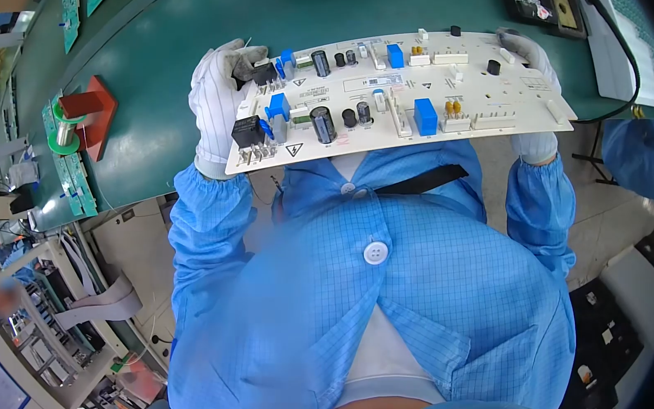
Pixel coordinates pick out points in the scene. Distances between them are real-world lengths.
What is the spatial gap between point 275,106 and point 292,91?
0.04 m

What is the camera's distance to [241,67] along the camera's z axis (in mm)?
212

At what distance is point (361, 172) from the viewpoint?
0.34 m

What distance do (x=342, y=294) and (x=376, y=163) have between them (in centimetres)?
20.5

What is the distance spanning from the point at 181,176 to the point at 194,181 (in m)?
0.03

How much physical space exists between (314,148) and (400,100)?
0.229 ft

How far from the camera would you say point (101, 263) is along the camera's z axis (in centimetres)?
67.0

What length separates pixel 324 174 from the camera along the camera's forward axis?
372 millimetres

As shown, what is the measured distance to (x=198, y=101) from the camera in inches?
8.28

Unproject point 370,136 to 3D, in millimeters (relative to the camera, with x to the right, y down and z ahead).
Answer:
(28, -42, 156)

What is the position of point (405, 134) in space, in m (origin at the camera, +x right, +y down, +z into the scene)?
(0.049, -0.043, 0.148)

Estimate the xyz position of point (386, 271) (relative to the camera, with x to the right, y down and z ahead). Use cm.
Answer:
(4.8, 5.3, 19.7)

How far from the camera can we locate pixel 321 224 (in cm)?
23.0

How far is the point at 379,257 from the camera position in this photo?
20.1 centimetres

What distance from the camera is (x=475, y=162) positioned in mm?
414

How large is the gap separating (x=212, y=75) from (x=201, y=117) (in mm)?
45

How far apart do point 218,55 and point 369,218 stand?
0.21 metres

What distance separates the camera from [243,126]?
0.544 ft
